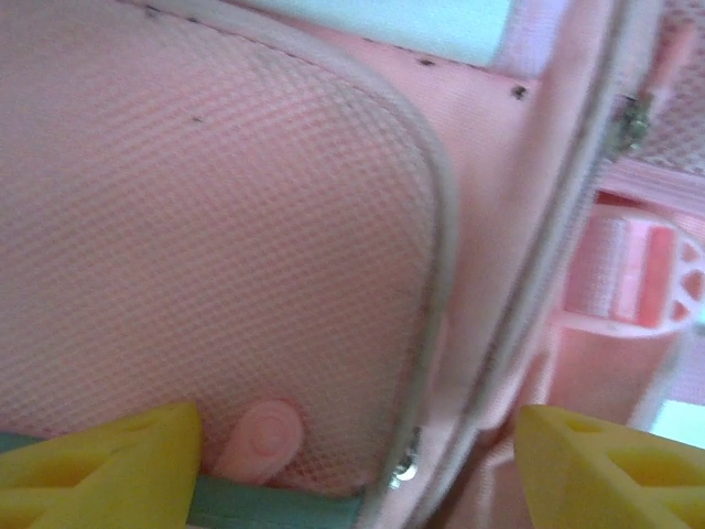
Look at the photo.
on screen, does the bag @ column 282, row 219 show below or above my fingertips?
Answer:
above
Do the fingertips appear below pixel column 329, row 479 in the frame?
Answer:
no
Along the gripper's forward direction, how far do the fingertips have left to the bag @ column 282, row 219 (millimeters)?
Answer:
15
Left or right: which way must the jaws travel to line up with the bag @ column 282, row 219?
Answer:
left
